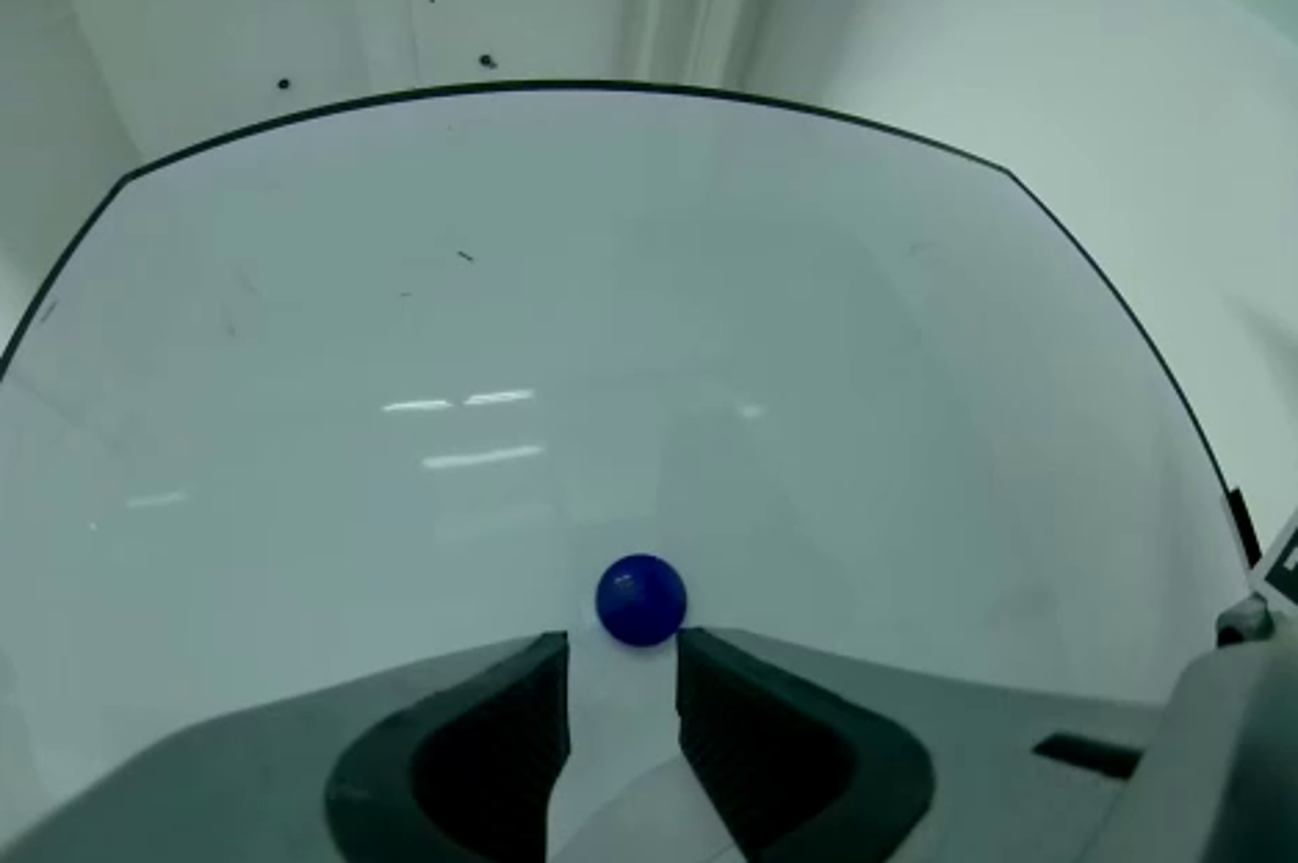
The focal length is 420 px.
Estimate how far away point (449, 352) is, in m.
0.171
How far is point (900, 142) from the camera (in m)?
0.384
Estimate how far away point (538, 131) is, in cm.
27.6
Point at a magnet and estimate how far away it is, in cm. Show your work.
Pixel: (640, 598)
Endpoints: (640, 554), (640, 645)
Size in the image = 645 - 554 = 91 px
Real size ≈ 2.8 cm
Distance from the camera = focal length * real size / size in the image = 420 * 2.8 / 91 = 12.9 cm
